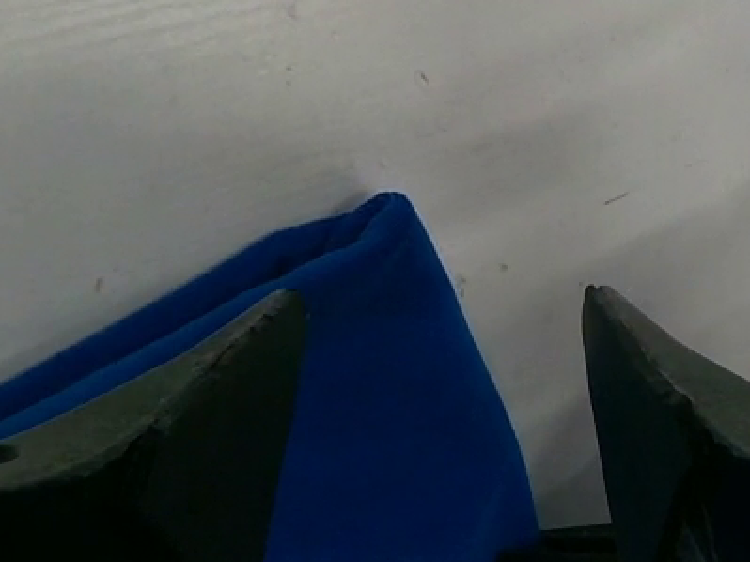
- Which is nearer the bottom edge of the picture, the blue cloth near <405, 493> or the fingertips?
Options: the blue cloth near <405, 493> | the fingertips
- the blue cloth near <405, 493>
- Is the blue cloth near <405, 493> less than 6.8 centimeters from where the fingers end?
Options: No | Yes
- No
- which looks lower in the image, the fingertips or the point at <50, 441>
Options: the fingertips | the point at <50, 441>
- the point at <50, 441>
